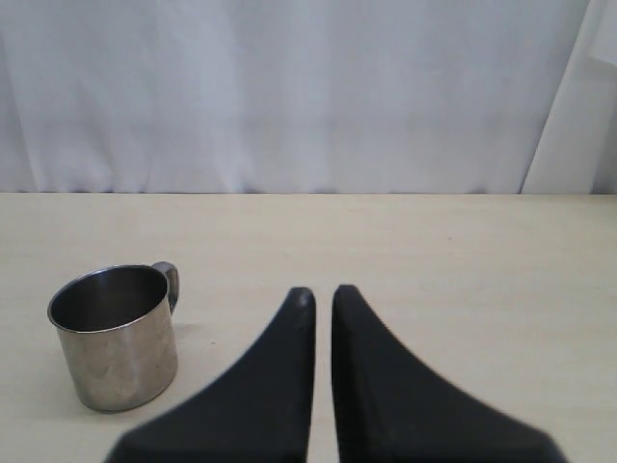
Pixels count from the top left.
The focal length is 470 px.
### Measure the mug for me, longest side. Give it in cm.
11.0 cm

